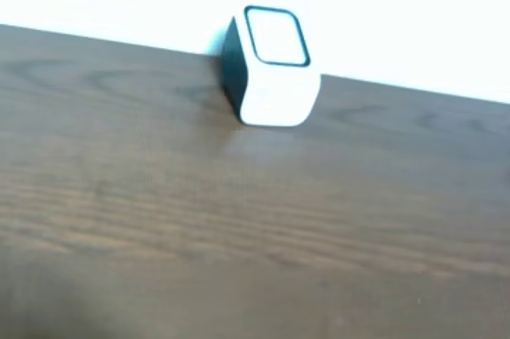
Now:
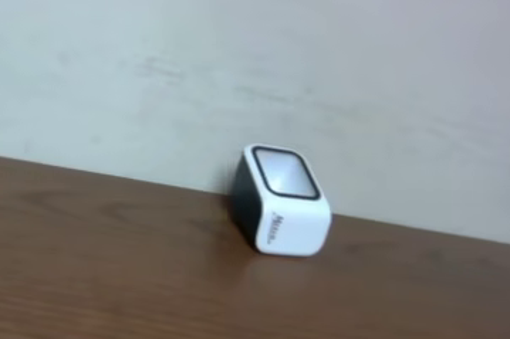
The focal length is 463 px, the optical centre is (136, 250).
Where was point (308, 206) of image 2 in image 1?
[297, 73]
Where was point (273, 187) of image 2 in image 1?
[262, 55]
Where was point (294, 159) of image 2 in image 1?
[288, 19]
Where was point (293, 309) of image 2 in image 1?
[269, 183]
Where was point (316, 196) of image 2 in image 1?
[306, 62]
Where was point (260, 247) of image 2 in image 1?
[245, 119]
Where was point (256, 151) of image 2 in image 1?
[248, 11]
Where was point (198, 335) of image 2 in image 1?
[175, 212]
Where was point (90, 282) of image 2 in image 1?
[75, 162]
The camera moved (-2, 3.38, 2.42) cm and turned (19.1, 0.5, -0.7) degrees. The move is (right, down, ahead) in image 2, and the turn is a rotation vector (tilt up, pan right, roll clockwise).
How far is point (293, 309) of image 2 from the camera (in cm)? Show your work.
Match in image 1: (269, 183)
Lens distortion: small
With the camera's turn undone = (269, 183) rotated by (-19.1, -0.5, 0.7) degrees = (266, 340)
Parallax in y = 340 − 309 = 31 px
Pixels from centre = 340 − 250 = 90 px
Depth = (focal length × move down − pixels from centre × move ahead) / parallax = (463 × 3.38 − 90 × 2.42) / 31 = (1564.94 − 217.8) / 31 = 1347.14 / 31 = 43.5 cm
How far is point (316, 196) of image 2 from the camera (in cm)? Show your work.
Match in image 1: (306, 62)
Lens distortion: small
With the camera's turn undone = (306, 62) rotated by (-19.1, -0.5, 0.7) degrees = (291, 228)
Parallax in y = 228 − 196 = 32 px
Pixels from centre = 228 − 250 = -22 px
Depth = (focal length × move down − pixels from centre × move ahead) / parallax = (463 × 3.38 − (-22) × 2.42) / 32 = (1564.94 − (-53.24)) / 32 = 1618.18 / 32 = 50.6 cm
